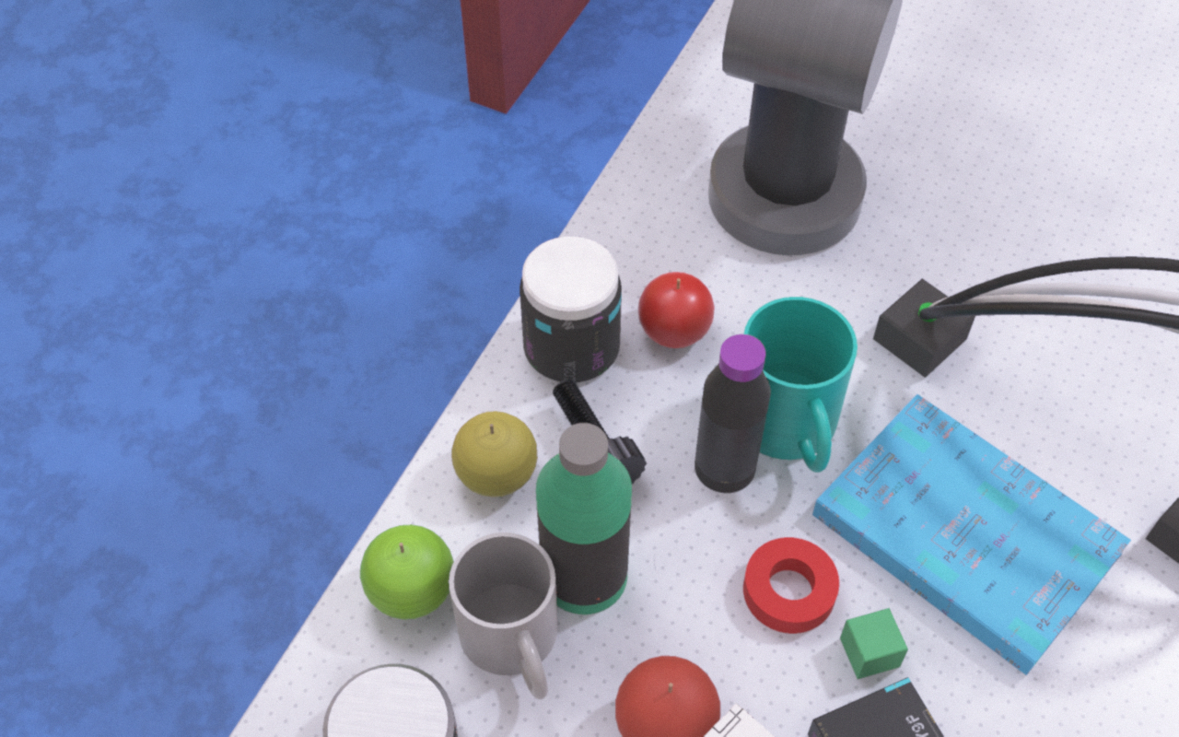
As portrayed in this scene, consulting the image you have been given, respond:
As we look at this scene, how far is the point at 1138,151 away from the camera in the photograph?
122.8 cm

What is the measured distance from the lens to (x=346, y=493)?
179.6 centimetres

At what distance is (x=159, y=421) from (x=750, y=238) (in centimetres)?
101.9

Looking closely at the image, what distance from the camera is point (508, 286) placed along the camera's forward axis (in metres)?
1.99

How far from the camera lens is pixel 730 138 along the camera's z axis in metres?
1.19

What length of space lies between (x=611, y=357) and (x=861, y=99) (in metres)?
0.27

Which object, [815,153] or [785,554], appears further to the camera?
[815,153]

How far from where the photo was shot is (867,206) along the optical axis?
1190mm

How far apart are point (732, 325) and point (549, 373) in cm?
15.8

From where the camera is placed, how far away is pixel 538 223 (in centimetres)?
206.0

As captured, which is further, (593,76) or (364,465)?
(593,76)

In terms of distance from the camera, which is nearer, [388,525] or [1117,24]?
[388,525]

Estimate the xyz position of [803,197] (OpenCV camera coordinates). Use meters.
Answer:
(0.176, -0.140, 1.138)

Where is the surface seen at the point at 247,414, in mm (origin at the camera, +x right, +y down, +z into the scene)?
(-461, 61, 1866)

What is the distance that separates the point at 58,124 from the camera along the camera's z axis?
7.142 ft

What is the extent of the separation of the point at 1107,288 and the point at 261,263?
1.35 meters

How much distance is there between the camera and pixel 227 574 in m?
1.73
